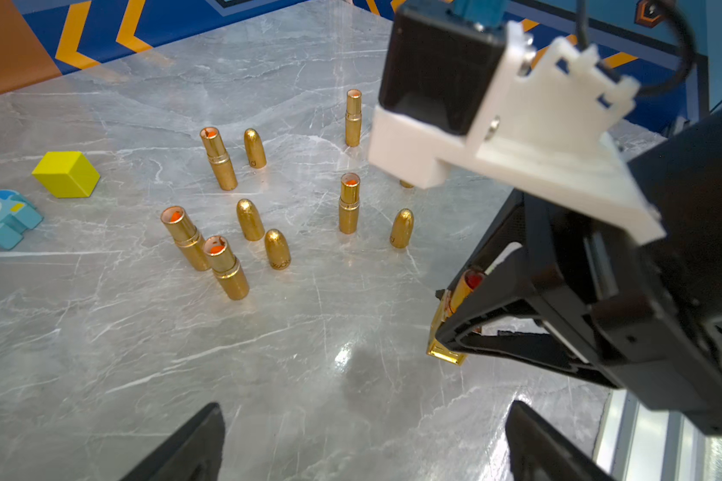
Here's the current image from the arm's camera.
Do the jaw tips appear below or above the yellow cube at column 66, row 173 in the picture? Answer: below
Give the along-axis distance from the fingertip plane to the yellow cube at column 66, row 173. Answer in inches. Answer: 8.0
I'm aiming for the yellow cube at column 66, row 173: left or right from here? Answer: left
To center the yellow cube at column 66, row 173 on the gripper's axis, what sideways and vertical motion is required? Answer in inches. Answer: 10.7 to the left, then 1.2 up
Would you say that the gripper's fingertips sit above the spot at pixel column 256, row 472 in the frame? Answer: yes
